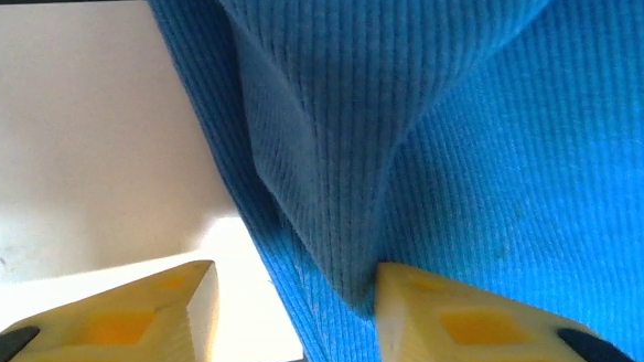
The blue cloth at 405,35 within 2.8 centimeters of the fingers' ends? No.
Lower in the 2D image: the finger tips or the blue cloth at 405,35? The finger tips.
